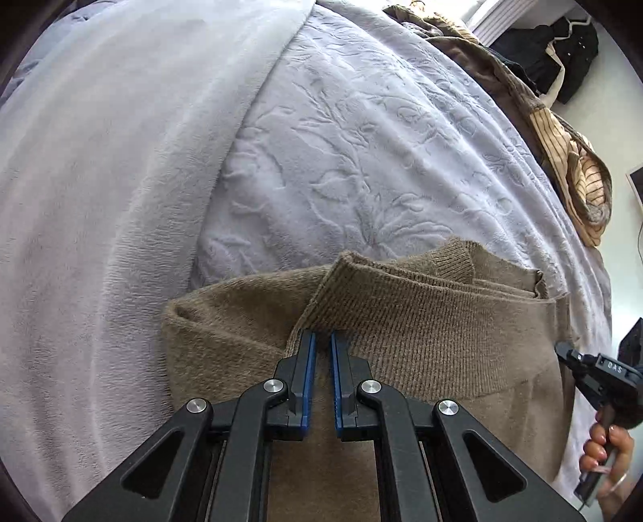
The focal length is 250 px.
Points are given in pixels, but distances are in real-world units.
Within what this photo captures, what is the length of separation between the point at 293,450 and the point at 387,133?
0.670 feet

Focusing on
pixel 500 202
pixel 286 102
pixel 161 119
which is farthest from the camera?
pixel 500 202

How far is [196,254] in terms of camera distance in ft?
0.32

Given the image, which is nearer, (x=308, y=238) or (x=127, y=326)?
(x=127, y=326)

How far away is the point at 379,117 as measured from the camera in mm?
162

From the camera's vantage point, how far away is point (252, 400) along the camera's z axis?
0.07 meters

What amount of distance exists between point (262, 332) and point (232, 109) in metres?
0.12

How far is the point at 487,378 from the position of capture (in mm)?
127

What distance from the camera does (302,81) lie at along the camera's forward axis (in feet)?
0.49

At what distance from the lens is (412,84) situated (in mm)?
203

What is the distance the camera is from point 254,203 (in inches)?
4.47

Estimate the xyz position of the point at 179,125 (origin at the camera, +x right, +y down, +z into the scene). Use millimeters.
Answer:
(-74, -77, 96)

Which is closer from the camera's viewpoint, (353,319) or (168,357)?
(168,357)

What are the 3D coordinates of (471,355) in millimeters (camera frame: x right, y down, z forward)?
(94, 51, 130)

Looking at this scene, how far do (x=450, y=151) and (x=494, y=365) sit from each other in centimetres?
18.0

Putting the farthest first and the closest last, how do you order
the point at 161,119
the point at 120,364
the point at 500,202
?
the point at 500,202 > the point at 161,119 > the point at 120,364

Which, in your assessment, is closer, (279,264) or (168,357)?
(168,357)

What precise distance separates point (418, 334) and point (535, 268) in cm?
18.4

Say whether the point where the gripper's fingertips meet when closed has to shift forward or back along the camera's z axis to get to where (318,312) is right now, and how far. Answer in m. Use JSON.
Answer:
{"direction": "back", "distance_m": 0.022}

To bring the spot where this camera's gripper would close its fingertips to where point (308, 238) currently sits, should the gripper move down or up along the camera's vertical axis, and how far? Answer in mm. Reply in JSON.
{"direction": "up", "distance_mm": 52}

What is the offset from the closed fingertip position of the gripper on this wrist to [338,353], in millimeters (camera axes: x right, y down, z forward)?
(7, -3, -34)

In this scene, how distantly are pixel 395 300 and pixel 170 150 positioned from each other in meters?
0.13

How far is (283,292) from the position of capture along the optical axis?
107mm

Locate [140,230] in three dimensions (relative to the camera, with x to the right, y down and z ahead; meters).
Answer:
(-0.073, -0.018, 0.079)

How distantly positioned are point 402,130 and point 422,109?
0.06 m

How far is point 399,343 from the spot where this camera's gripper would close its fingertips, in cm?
4.1

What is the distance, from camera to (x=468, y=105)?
0.777 ft
